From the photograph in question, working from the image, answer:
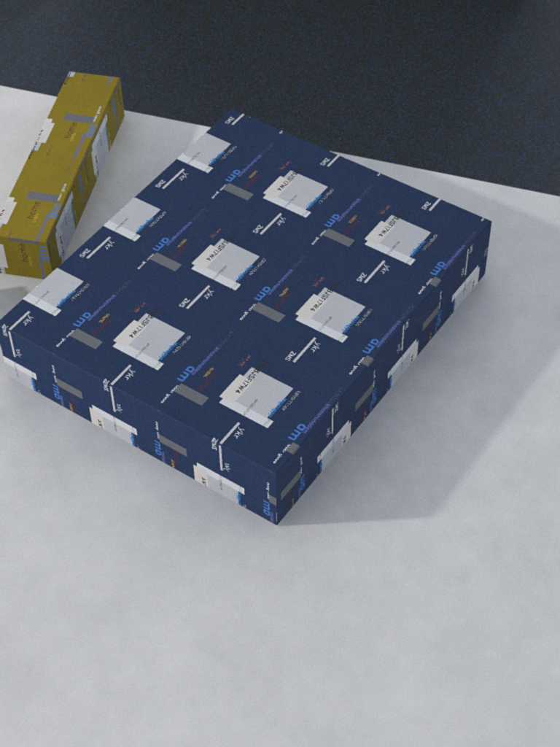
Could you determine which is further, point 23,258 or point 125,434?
point 23,258

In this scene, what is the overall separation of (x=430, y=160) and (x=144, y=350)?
152.8 centimetres

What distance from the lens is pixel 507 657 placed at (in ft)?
2.797

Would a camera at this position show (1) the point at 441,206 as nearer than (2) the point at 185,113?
Yes

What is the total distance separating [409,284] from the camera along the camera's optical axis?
0.979m

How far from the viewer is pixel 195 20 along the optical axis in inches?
104.56

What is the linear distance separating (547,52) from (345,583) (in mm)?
1883

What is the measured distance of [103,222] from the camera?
110.1 cm

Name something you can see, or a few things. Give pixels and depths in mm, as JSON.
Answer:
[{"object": "box", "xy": [247, 309], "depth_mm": 965}]

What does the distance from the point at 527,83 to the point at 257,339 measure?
1706 millimetres

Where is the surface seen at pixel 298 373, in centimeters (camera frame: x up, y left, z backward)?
(0.0, -1.2, -92.8)

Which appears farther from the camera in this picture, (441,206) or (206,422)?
(441,206)

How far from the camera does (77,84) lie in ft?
3.765

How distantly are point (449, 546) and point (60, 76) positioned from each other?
6.013 feet

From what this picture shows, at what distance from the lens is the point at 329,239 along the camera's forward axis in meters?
1.008

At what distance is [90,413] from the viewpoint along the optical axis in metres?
0.964

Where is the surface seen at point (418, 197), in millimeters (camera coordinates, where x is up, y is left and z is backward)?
(126, -99, -1035)

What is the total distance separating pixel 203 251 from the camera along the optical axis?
3.288 ft
